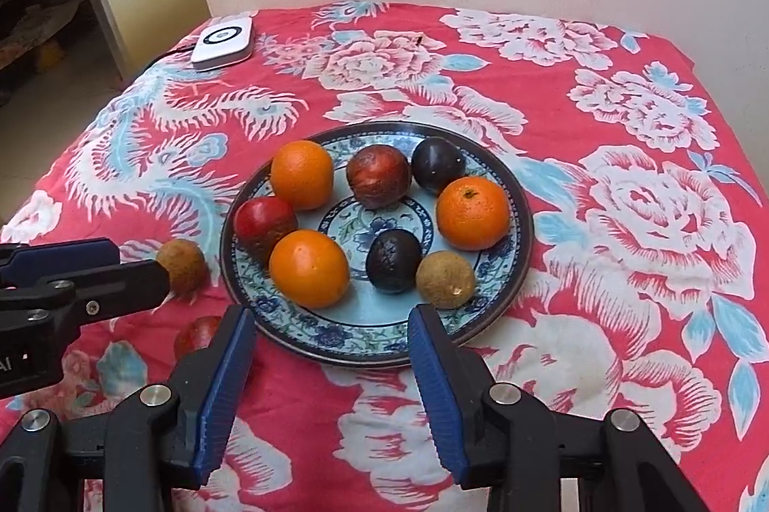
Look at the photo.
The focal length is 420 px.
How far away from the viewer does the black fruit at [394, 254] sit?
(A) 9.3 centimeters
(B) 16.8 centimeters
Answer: B
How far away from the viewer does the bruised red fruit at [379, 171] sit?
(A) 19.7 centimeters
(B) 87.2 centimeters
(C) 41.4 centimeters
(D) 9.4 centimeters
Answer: A
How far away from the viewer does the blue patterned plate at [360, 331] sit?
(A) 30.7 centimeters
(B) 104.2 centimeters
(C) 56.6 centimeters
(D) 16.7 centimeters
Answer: D
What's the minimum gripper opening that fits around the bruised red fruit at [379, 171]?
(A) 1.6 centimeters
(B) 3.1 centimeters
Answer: B
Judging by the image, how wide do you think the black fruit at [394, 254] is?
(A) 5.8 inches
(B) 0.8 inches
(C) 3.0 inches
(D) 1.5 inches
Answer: B
